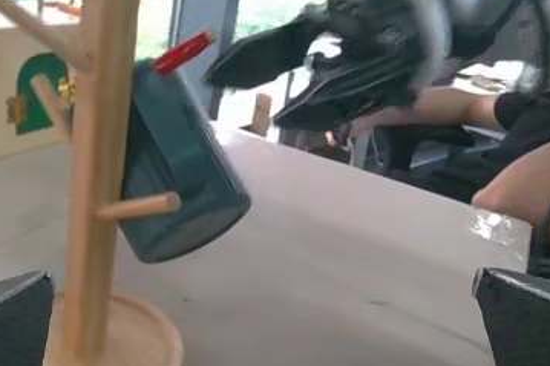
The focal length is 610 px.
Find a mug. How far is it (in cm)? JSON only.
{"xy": [183, 167], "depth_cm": 29.5}
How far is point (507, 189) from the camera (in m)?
0.790
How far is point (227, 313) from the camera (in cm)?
43.5
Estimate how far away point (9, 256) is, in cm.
44.9
